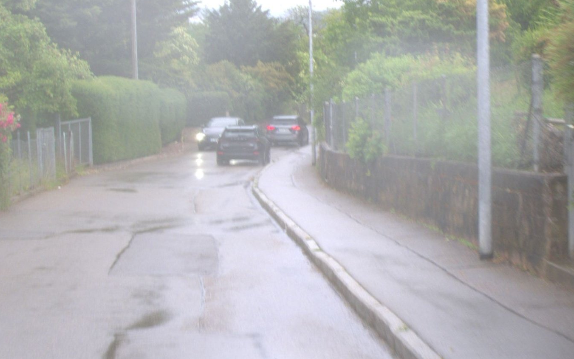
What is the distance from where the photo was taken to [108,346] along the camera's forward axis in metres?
10.3

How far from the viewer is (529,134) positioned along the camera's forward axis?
601 inches

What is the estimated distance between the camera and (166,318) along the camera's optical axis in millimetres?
11697

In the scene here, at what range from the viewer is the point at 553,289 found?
39.0 ft

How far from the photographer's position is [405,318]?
1056 centimetres

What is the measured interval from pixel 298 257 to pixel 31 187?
43.1ft

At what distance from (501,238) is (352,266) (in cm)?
152

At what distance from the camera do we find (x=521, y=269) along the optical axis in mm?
13725

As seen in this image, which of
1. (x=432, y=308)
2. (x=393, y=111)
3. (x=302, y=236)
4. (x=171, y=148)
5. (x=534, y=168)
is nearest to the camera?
(x=432, y=308)

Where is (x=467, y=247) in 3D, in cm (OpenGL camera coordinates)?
(194, -73, -1572)

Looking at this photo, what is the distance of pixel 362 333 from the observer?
10.9 meters

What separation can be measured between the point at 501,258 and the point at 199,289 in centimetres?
303

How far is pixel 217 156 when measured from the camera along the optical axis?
52.4 meters

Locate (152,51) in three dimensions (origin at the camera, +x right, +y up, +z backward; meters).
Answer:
(-6.15, 5.80, -66.23)

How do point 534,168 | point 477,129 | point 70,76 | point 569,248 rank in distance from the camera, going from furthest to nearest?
point 70,76 → point 477,129 → point 534,168 → point 569,248

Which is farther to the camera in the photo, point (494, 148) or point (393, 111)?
point (393, 111)

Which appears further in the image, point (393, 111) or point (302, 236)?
point (393, 111)

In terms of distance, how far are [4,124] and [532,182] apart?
39.0 feet

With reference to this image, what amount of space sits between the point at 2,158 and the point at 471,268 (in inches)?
474

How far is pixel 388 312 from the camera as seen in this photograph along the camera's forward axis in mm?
10987

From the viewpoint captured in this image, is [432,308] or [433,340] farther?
[432,308]

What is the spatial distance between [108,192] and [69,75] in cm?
926

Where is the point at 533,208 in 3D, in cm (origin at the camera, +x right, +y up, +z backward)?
(236, -28, -1404)
